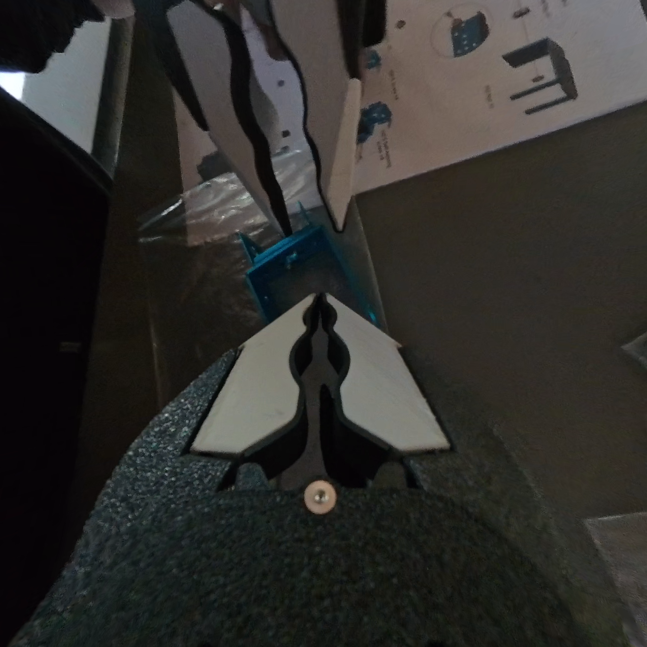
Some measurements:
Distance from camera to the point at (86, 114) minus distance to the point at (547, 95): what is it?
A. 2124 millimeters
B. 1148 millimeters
B
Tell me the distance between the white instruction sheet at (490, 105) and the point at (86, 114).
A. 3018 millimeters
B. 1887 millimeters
B
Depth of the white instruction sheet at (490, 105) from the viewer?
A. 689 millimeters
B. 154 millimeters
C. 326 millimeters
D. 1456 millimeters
B
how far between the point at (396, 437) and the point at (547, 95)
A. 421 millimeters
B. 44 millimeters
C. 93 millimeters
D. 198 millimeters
D
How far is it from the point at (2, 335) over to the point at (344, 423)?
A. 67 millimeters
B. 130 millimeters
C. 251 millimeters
C
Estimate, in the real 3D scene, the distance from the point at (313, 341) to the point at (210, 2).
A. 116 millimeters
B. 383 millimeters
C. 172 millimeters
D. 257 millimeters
C
